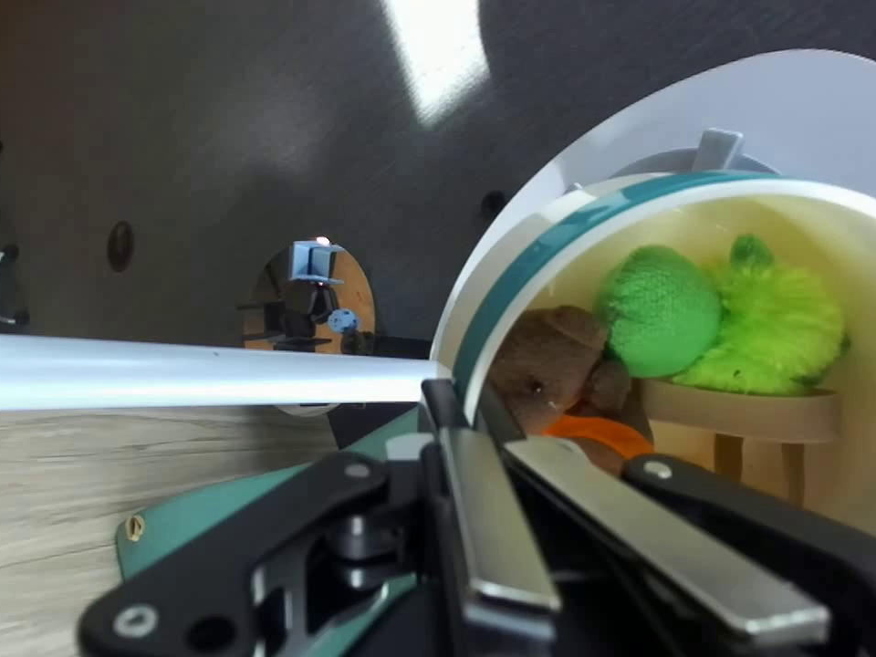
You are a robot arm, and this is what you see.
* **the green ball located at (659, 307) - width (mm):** 30
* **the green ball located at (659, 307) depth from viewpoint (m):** 0.17
